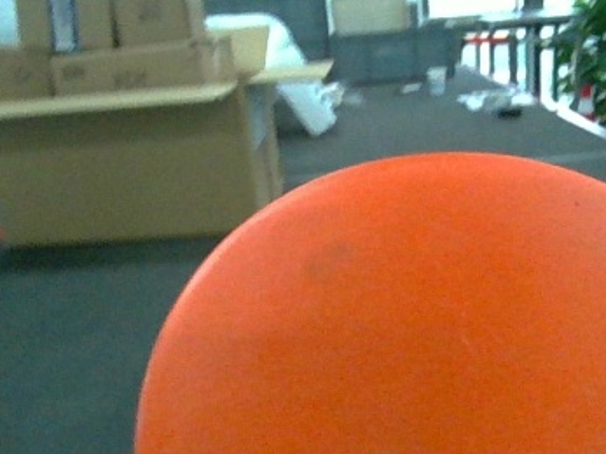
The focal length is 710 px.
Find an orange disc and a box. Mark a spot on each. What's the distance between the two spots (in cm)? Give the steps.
Orange disc: at (468, 412), depth ≈ 6.2 cm
Box: at (154, 11), depth ≈ 118.4 cm
Gap in the image plane ≈ 55.6 cm
Depth gap = 118.4 − 6.2 = 112.2 cm
Straight-line distance = √(gap in the image plane² + depth gap²) = √(55.6² + 112.2²) = 125.2 cm
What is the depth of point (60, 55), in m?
1.182
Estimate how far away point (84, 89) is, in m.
1.170
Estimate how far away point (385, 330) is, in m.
0.066
